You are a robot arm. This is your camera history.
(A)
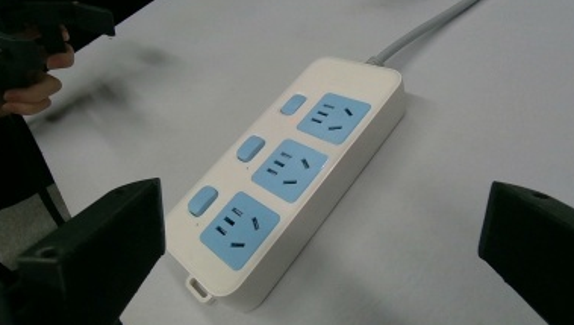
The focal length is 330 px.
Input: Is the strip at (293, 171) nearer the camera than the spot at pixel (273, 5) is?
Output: yep
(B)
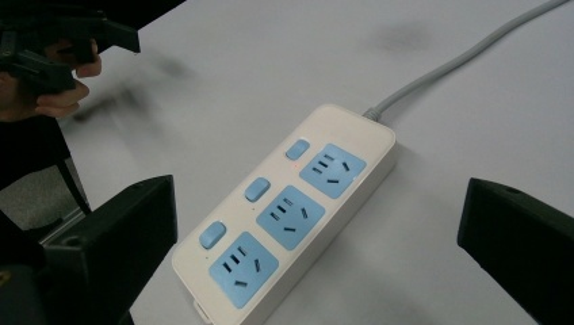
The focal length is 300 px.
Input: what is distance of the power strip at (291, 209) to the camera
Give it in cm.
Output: approx. 18.9 cm
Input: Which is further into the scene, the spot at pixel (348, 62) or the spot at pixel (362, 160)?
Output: the spot at pixel (348, 62)
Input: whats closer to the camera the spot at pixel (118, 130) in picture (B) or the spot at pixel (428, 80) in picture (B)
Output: the spot at pixel (428, 80) in picture (B)
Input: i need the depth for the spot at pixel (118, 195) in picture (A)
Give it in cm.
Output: approx. 8.0 cm
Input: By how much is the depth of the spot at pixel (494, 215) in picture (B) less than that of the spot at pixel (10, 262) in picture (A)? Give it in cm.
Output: 124.5 cm
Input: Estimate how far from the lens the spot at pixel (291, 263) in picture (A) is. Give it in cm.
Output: approx. 17.8 cm
